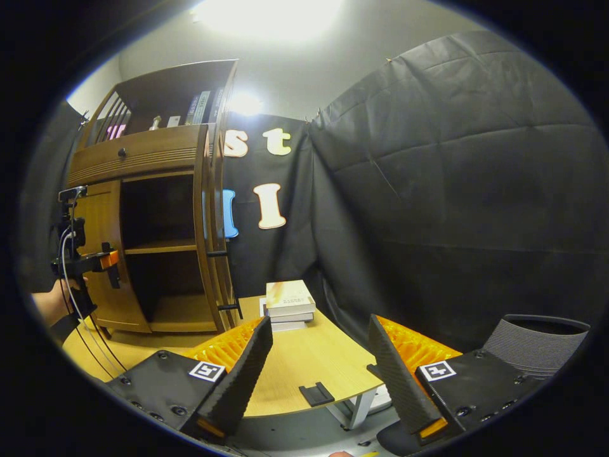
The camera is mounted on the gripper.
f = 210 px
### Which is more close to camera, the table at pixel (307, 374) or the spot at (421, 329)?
the table at pixel (307, 374)

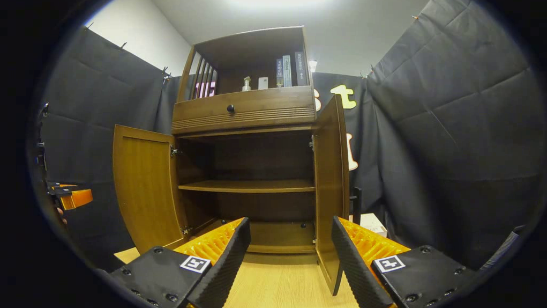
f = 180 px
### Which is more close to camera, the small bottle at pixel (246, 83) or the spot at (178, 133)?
the spot at (178, 133)

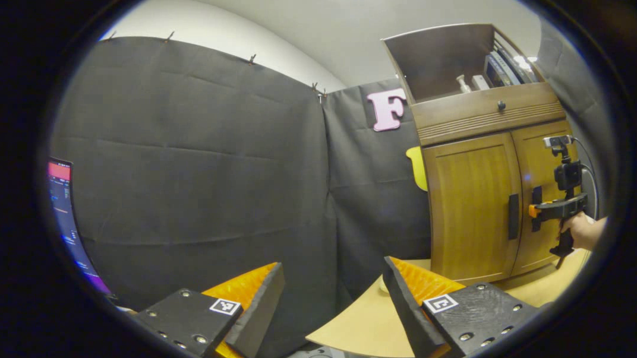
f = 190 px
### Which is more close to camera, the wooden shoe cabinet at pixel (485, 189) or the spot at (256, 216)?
the wooden shoe cabinet at pixel (485, 189)

